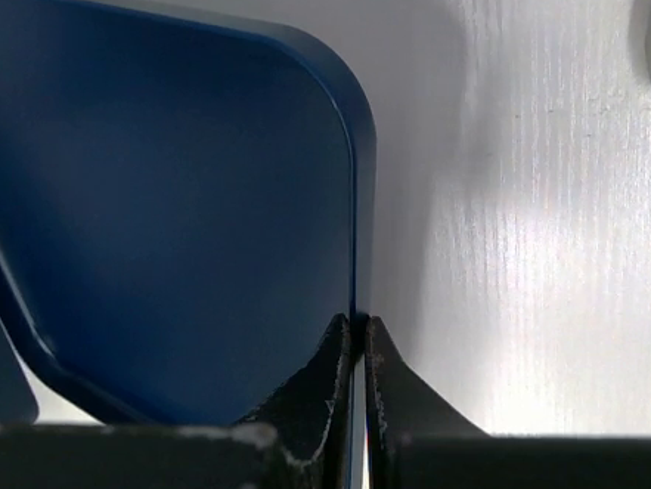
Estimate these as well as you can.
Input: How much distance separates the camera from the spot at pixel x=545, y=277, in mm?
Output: about 190 millimeters
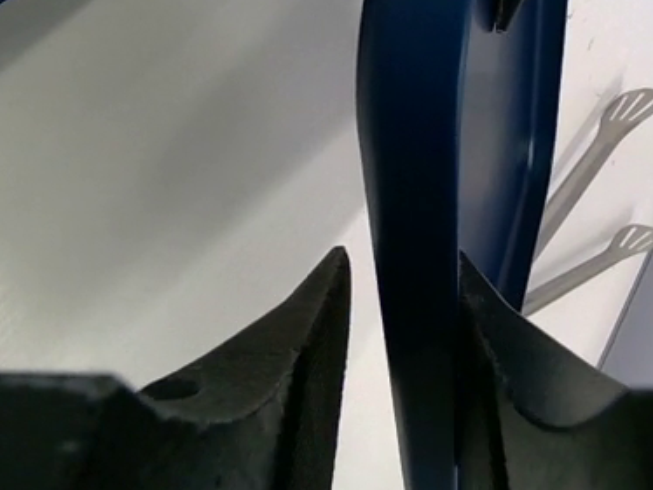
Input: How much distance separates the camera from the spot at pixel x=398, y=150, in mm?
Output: about 91 millimeters
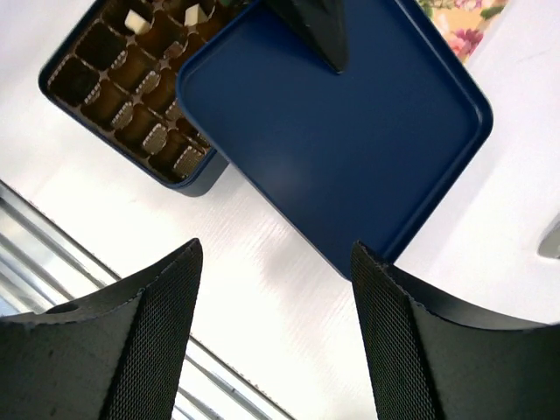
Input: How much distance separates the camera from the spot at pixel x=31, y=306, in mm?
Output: about 353 millimeters
